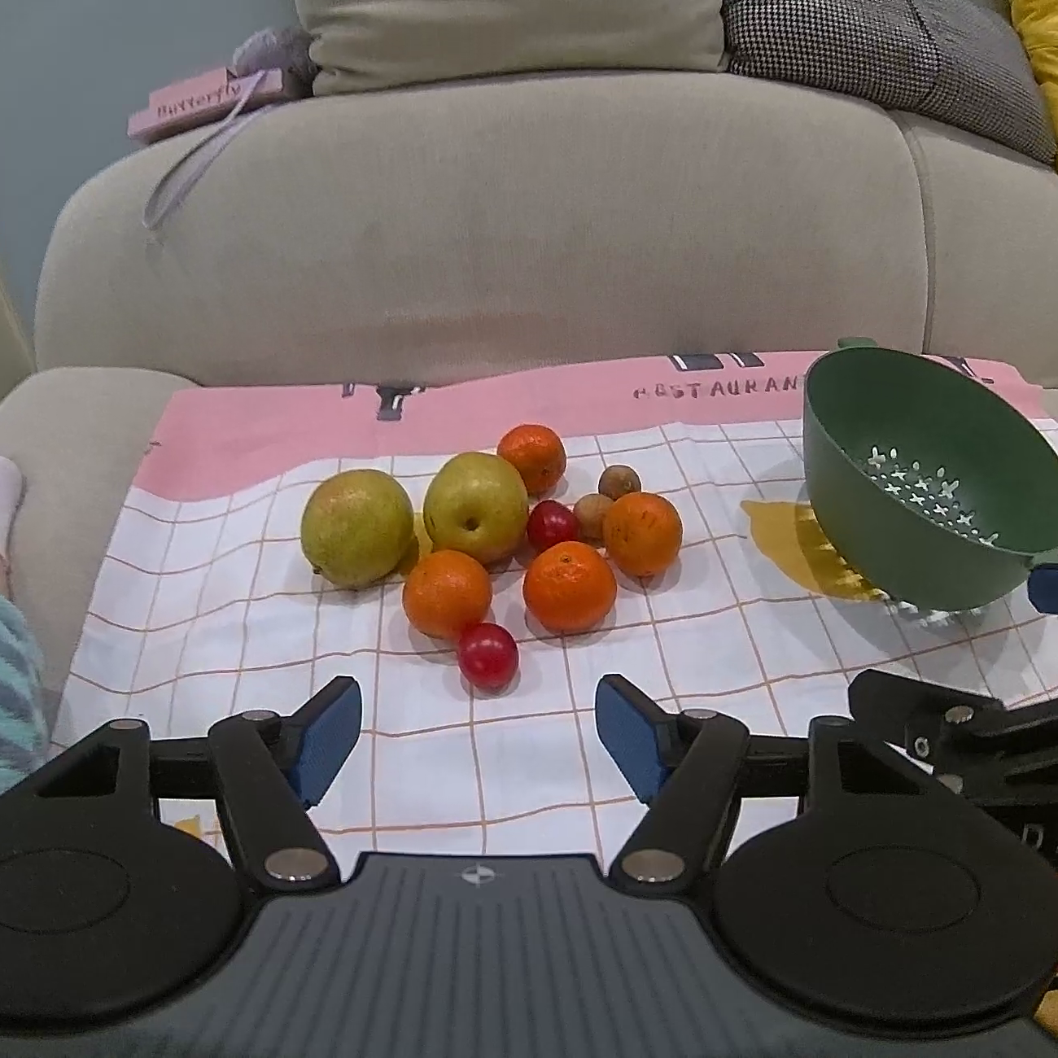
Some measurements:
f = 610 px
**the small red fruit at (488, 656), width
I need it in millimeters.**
Approx. 30 millimeters

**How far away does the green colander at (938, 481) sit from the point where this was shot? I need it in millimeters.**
Approx. 345 millimeters

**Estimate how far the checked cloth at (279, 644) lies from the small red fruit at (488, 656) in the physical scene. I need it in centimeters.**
Approx. 12.5 centimeters

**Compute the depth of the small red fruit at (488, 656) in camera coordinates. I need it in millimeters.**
Approx. 284 millimeters

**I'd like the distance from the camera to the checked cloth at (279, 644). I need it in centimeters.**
Approx. 32.8 centimeters

